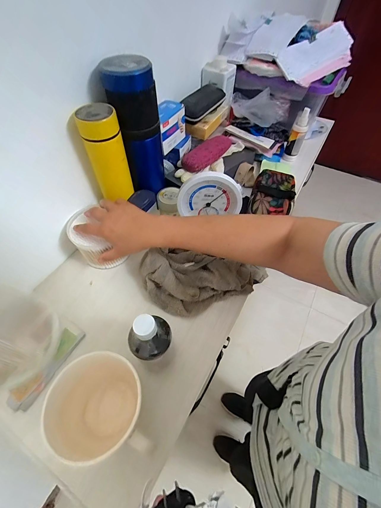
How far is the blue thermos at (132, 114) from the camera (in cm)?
44.2
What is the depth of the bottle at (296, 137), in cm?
63.8
